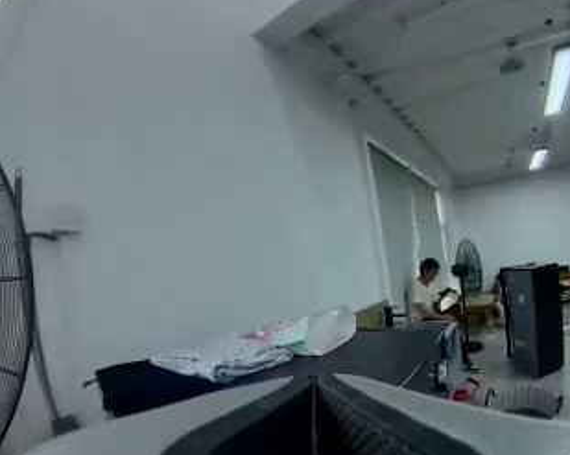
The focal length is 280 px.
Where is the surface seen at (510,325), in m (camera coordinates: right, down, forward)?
(2.151, 0.946, 2.079)

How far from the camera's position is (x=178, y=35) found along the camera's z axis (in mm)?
1052

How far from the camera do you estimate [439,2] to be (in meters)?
1.337

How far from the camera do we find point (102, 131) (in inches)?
31.41

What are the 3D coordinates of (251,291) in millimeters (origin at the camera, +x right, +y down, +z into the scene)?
(-138, 263, 1120)

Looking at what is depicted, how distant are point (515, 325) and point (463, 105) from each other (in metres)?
2.322

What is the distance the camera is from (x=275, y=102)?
146.3 cm

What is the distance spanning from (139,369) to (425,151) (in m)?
3.795

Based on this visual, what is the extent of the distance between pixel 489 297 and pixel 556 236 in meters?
1.643

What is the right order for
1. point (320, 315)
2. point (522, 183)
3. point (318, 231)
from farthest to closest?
point (522, 183), point (318, 231), point (320, 315)

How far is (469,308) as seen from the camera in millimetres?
3201

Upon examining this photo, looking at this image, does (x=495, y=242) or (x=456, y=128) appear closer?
(x=456, y=128)

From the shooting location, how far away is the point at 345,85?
6.669ft

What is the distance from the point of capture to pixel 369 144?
8.657 ft

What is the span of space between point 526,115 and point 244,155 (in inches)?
137.92

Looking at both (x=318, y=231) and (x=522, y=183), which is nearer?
(x=318, y=231)

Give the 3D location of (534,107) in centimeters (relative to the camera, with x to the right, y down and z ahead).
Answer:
(283.5, -144.8, 234.9)

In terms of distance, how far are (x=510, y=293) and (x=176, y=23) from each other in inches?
125.80

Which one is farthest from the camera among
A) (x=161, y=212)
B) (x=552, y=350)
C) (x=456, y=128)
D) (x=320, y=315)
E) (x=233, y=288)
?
(x=456, y=128)

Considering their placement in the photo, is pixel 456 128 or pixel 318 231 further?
pixel 456 128

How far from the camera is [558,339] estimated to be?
169.1 cm

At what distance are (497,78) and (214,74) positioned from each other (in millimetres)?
2516

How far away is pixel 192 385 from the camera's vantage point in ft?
1.363
